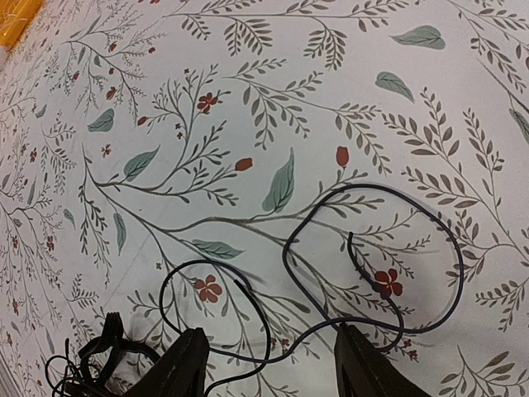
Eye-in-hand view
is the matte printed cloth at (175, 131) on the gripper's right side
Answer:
No.
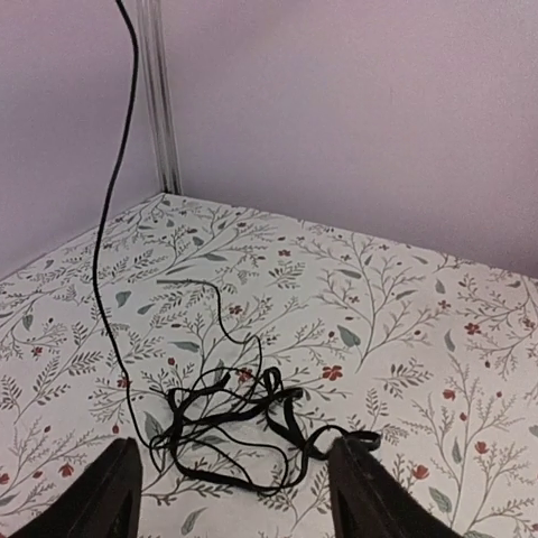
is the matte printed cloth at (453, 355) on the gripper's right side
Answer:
Yes.
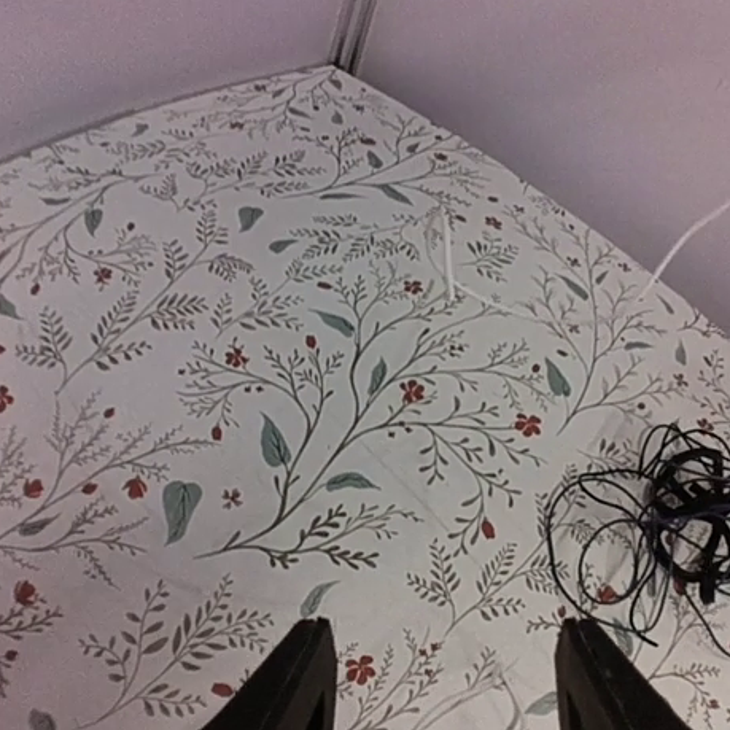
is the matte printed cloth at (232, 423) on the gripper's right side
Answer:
No.
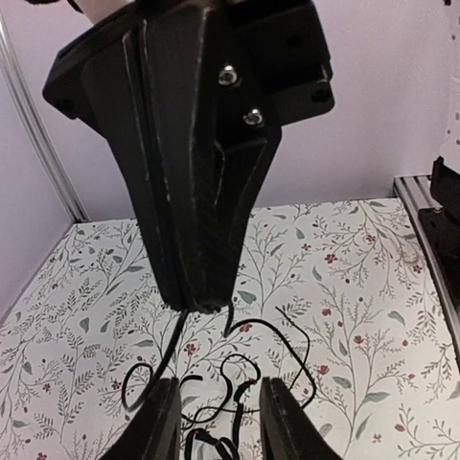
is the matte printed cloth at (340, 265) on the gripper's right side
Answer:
Yes.
